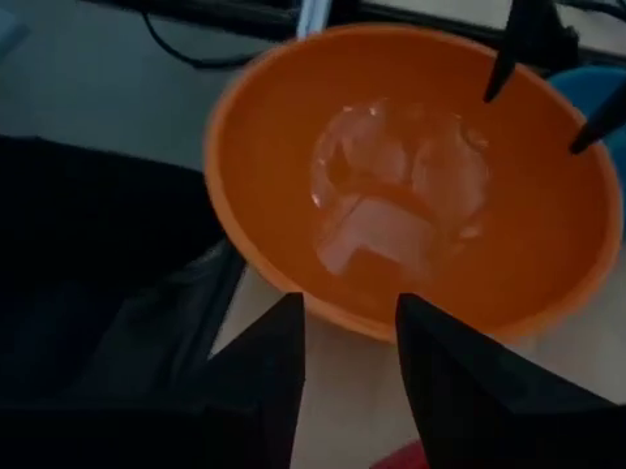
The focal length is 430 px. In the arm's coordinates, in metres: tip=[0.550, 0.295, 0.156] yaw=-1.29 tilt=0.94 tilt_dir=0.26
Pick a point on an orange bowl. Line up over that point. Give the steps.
Orange bowl: at (411, 170)
Spot straight below the gripper: (321, 421)
Gap right in the picture: about 0.066 m
Gap up in the picture: about 0.163 m
Picture right, in the arm's axes = (cos(yaw), sin(yaw)) = (cos(-1.29), sin(-1.29)) = (0.277, -0.961)
Picture up, in the arm's axes = (-sin(yaw), cos(yaw)) = (0.961, 0.277)
Move = gap right * picture right + gap up * picture up = 0.066 * (0.277, -0.961) + 0.163 * (0.961, 0.277) = (0.175, -0.018) m
Target = tip + move = (0.550, 0.295) + (0.175, -0.018) = (0.725, 0.277) m
Length of the move = sqrt(0.175^2 + (-0.018)^2) = 0.176 m
Lined up already (within 0.02 m)? 0.176 >= 0.02, so no
